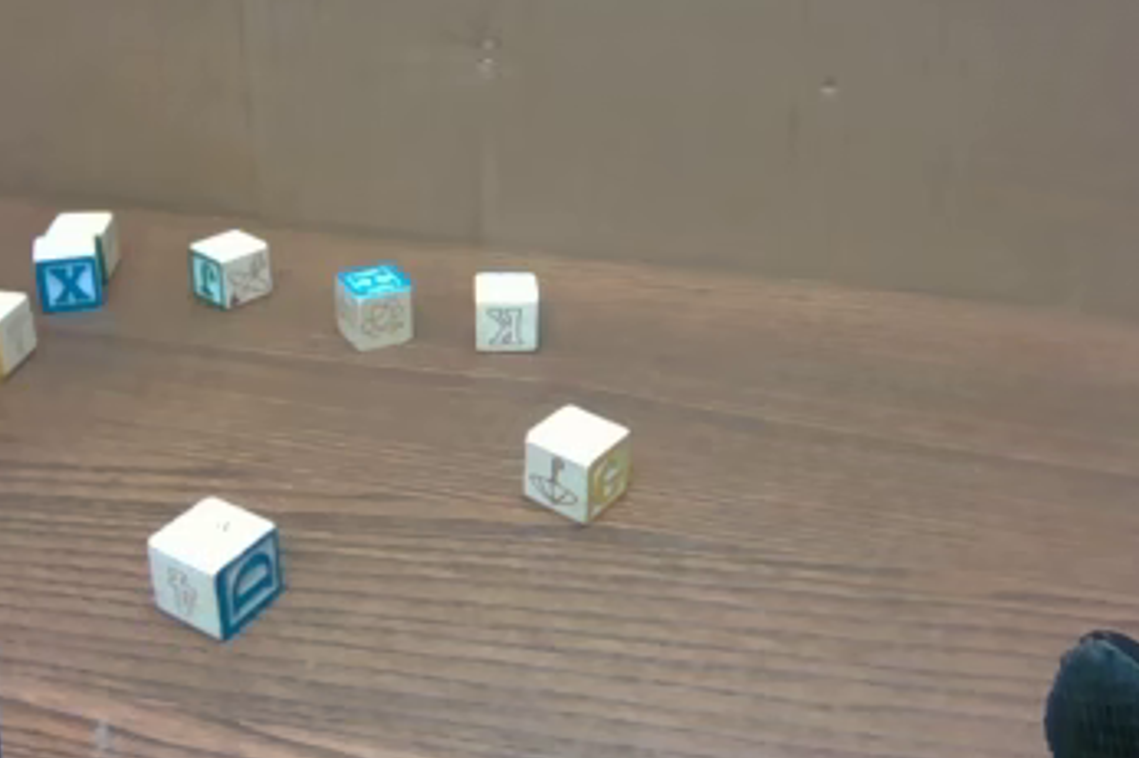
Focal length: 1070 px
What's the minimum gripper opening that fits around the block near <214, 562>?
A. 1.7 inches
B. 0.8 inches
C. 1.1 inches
A
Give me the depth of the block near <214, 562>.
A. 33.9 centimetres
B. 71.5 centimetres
A
